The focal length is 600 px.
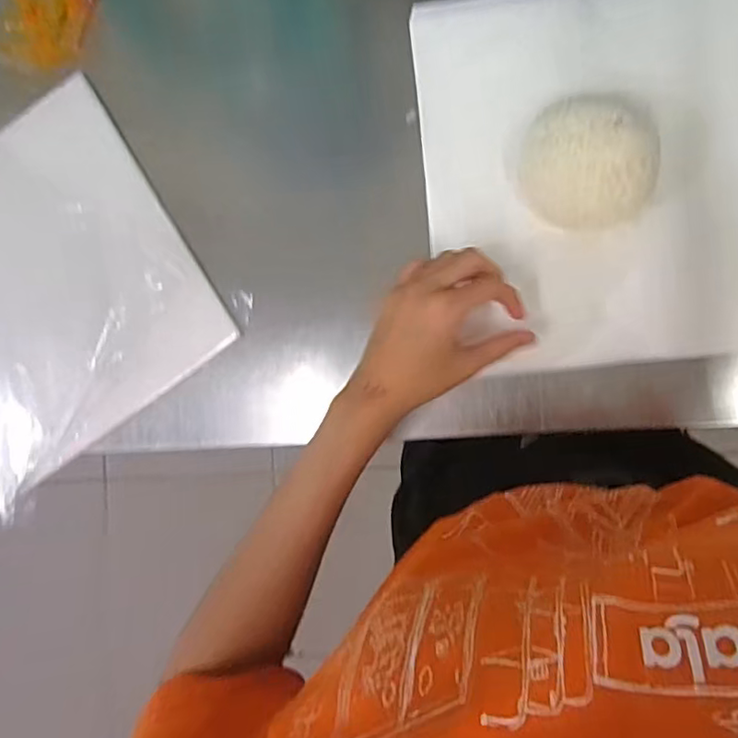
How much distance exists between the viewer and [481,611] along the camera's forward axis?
22.2cm

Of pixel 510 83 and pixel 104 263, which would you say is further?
pixel 104 263

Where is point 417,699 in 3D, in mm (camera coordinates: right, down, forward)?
(16, 108, 204)

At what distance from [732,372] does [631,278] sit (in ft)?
0.322

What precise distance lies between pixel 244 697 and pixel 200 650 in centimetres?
4.0

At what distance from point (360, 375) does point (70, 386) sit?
0.252 m

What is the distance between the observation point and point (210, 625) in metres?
0.358

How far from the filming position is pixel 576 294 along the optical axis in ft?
1.358

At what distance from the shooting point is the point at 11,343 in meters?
0.493

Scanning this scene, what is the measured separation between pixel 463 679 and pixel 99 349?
0.386m

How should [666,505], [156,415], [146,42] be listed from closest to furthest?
[666,505] → [156,415] → [146,42]

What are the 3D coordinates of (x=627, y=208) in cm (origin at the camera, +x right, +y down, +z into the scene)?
(17.3, -10.8, 38.6)

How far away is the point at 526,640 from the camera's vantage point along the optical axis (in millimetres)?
207

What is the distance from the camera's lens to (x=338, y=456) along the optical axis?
37.7 centimetres

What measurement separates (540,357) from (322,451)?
17.1 centimetres

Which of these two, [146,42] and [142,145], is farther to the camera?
[146,42]

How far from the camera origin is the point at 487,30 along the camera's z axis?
1.406ft

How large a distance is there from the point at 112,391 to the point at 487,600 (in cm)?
35.6

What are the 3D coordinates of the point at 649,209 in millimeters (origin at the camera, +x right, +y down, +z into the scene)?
(198, -113, 407)

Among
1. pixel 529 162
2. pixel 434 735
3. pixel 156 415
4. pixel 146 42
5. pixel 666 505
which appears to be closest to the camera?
pixel 434 735

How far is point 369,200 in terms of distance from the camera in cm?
84.3

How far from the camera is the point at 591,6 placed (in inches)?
16.10
